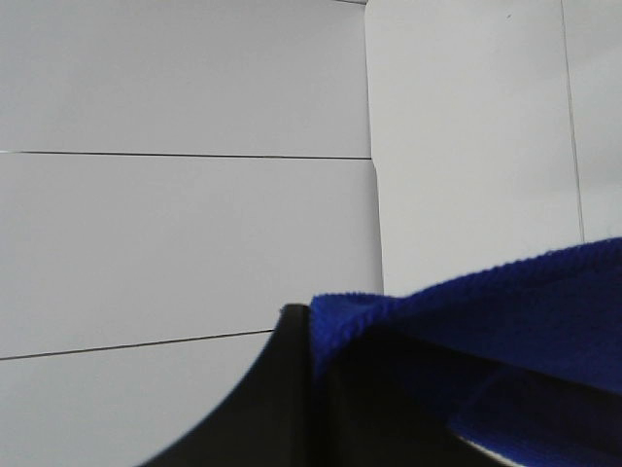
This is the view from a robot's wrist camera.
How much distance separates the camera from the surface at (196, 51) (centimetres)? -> Roughly 104.1 cm
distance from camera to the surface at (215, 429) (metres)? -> Roughly 0.067 m
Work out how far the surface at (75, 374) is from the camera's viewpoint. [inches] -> Roughly 35.4 in
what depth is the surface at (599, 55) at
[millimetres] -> Roughly 602 mm
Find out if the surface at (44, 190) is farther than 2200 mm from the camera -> Nope
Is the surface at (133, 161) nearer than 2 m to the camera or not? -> Yep
